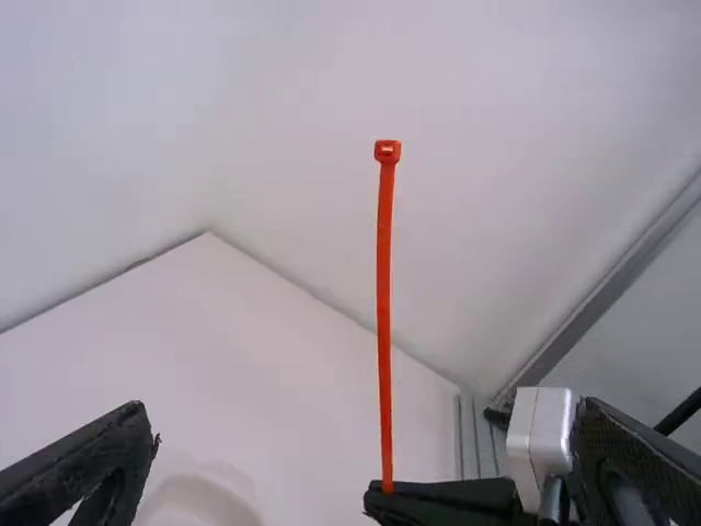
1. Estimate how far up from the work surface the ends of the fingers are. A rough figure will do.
41 cm.
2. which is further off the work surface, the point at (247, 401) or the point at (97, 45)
The point at (97, 45).
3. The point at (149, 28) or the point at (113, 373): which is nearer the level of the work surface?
The point at (113, 373).
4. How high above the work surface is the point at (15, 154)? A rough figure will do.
23 cm.
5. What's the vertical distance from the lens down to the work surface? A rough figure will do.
48 cm.
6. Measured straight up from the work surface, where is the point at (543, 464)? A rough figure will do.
39 cm.
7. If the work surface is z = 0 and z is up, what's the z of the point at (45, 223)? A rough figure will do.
13 cm.
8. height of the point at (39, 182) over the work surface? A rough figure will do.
19 cm.
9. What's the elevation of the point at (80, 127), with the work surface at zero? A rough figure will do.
26 cm.
